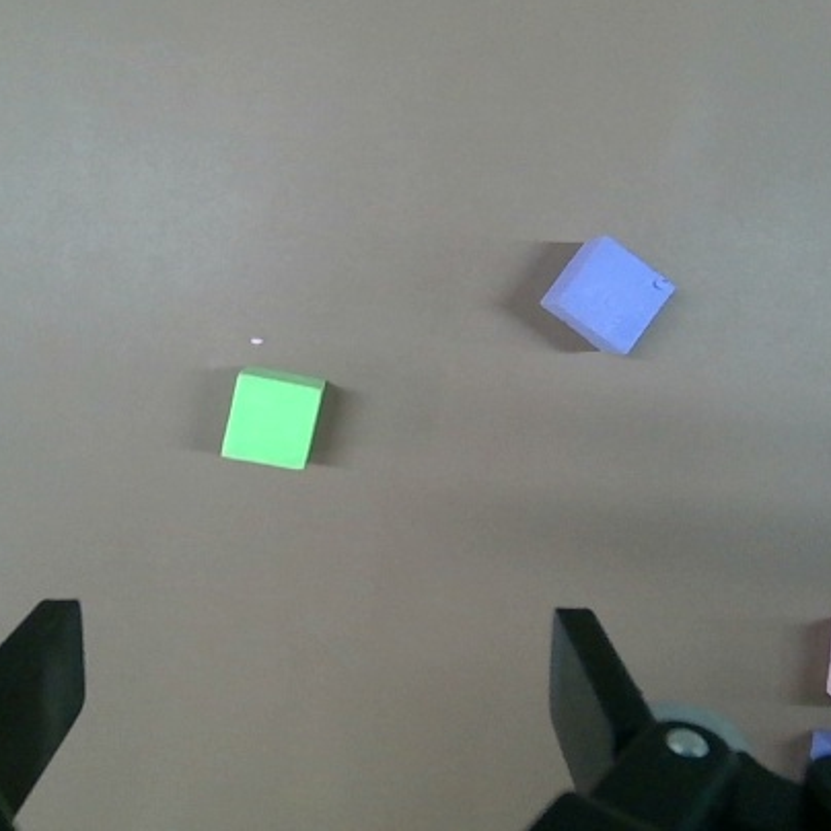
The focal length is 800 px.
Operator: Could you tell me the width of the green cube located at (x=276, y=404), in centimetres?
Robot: 6 cm
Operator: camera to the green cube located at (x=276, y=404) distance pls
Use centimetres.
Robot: 56 cm
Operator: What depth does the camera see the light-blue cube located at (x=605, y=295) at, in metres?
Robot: 0.56 m
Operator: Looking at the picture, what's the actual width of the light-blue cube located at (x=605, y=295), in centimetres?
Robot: 7 cm
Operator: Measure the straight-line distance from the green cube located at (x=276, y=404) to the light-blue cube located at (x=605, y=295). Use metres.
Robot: 0.24 m
